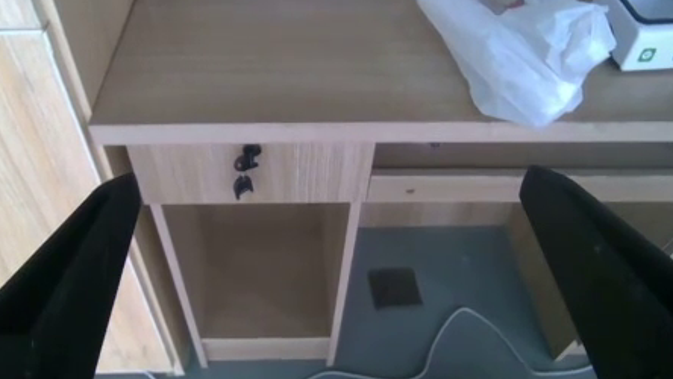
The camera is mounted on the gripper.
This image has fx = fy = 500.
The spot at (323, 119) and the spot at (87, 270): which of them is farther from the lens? the spot at (323, 119)
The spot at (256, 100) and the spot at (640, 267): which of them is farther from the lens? the spot at (256, 100)
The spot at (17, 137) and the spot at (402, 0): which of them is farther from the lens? the spot at (402, 0)
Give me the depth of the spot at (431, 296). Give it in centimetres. 111.6 centimeters
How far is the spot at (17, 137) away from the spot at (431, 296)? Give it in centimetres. 88.0 centimeters
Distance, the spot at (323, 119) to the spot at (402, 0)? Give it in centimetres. 27.4 centimeters
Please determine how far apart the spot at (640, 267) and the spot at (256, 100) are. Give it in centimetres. 47.0 centimeters
